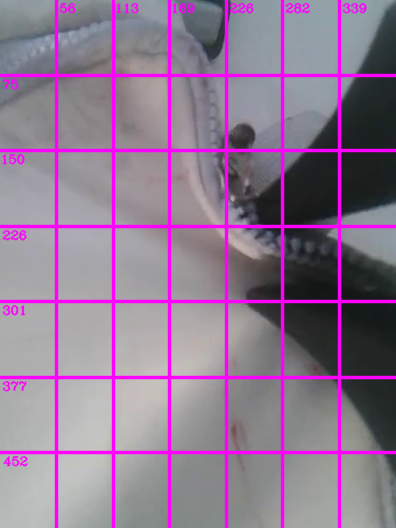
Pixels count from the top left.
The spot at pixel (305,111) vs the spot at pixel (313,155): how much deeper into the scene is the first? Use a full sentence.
The difference in camera distance, the spot at pixel (305,111) minus the spot at pixel (313,155), is 13.8 centimetres.
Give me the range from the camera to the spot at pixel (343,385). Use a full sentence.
From where the picture was taken, the spot at pixel (343,385) is about 7.6 centimetres away.
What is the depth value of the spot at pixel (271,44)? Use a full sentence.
In camera coordinates, the spot at pixel (271,44) has a depth of 21.6 centimetres.
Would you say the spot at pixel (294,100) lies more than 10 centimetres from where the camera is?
Yes
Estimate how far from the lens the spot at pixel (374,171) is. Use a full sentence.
From the lens, the spot at pixel (374,171) is about 6.5 centimetres away.
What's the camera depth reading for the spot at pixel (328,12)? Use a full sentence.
From the viewpoint of this photo, the spot at pixel (328,12) is 22.2 centimetres away.
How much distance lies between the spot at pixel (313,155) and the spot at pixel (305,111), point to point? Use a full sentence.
The direct distance between the spot at pixel (313,155) and the spot at pixel (305,111) works out to 15.3 centimetres.
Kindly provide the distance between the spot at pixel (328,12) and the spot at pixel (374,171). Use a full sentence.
The actual distance between the spot at pixel (328,12) and the spot at pixel (374,171) is close to 20.0 centimetres.
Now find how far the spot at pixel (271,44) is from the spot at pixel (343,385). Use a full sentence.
The spot at pixel (343,385) and the spot at pixel (271,44) sit about 19.4 centimetres from each other.
